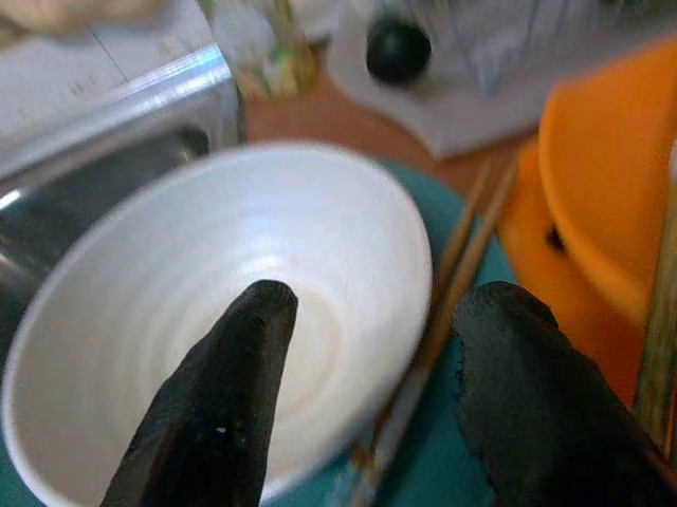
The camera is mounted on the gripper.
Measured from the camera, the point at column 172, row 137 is 45 cm away.
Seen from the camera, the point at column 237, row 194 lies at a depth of 22 cm.
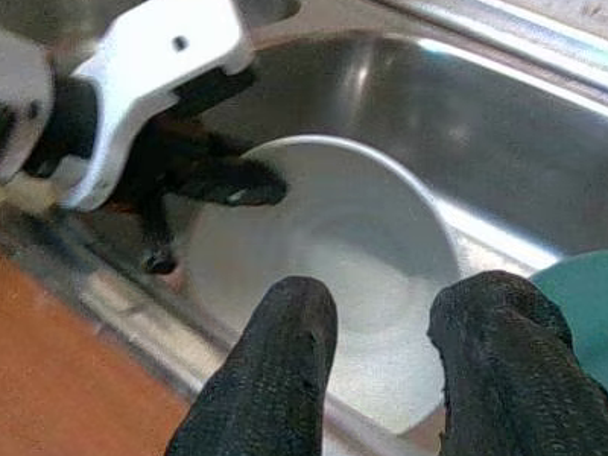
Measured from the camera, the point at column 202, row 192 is 30 cm away.
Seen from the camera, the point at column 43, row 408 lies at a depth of 20 cm.
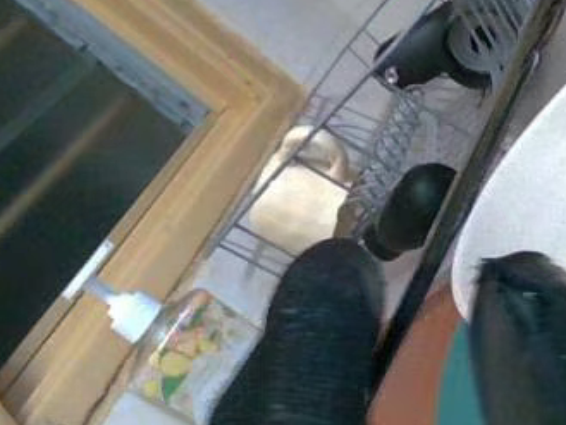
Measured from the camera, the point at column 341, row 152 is 54 cm away.
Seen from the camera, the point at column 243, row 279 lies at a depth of 61 cm.
